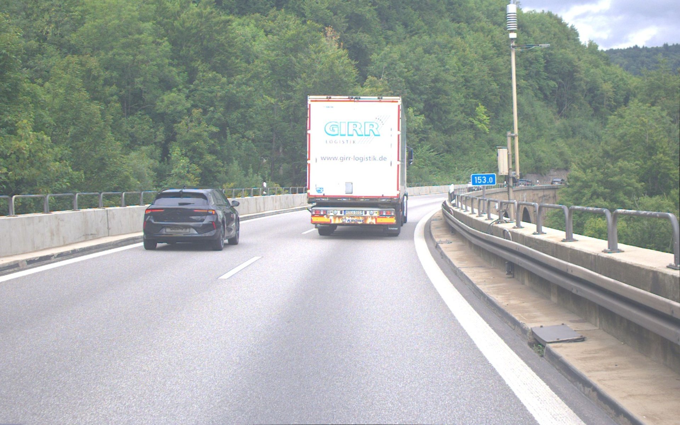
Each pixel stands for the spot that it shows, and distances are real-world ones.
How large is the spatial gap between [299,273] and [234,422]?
1271cm

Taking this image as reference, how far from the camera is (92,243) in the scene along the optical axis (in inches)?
1039

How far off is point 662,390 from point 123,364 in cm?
448

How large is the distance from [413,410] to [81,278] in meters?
11.5

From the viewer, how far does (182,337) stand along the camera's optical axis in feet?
39.3

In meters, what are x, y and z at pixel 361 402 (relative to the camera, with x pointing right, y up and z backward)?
(0.17, -1.36, -8.52)

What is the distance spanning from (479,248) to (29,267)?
966 centimetres

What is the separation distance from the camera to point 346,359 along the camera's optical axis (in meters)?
10.6

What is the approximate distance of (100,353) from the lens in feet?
35.6

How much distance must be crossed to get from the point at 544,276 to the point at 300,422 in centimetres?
835

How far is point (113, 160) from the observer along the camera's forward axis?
44805 mm

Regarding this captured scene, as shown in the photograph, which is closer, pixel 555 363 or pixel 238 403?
pixel 238 403

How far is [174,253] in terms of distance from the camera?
25234 mm

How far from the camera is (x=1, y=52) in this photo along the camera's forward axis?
34599 millimetres

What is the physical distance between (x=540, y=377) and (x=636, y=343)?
1.07 meters

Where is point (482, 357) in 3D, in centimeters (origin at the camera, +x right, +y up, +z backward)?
(129, -132, -1079)

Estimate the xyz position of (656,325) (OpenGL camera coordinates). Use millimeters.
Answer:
(2341, -857, -8905)

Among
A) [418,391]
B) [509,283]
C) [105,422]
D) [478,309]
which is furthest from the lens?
[509,283]

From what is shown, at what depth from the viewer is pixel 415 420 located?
26.0ft

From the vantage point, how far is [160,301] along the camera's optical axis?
1539 centimetres

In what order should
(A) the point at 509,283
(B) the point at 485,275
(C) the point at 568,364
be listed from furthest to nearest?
(B) the point at 485,275 > (A) the point at 509,283 > (C) the point at 568,364

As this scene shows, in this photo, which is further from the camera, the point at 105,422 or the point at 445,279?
the point at 445,279

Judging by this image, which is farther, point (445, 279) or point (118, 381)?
point (445, 279)
